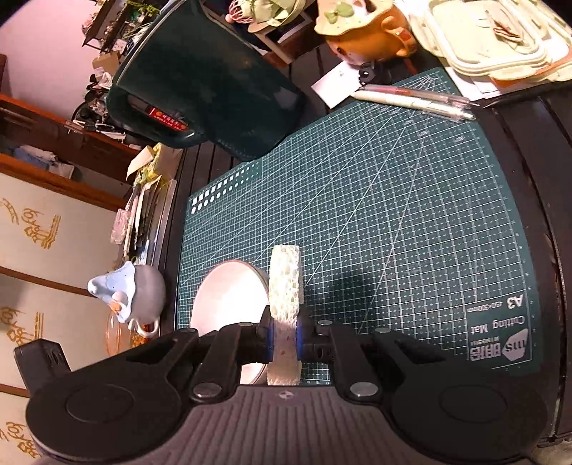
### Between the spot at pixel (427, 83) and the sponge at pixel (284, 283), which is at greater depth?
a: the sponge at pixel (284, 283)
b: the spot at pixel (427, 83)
b: the spot at pixel (427, 83)

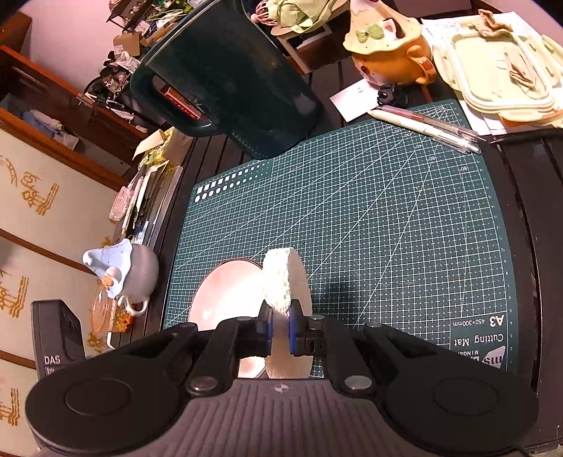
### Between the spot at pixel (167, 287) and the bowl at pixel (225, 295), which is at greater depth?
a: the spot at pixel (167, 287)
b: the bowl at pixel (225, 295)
a: the spot at pixel (167, 287)

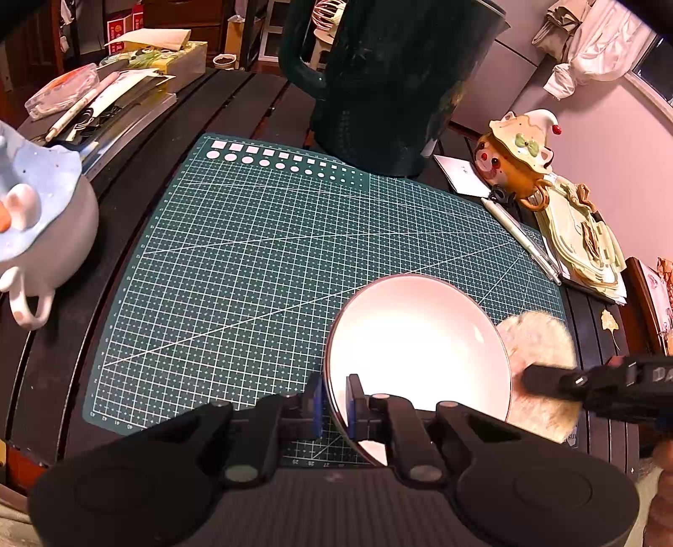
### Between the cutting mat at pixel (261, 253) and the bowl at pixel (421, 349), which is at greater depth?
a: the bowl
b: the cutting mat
b: the cutting mat

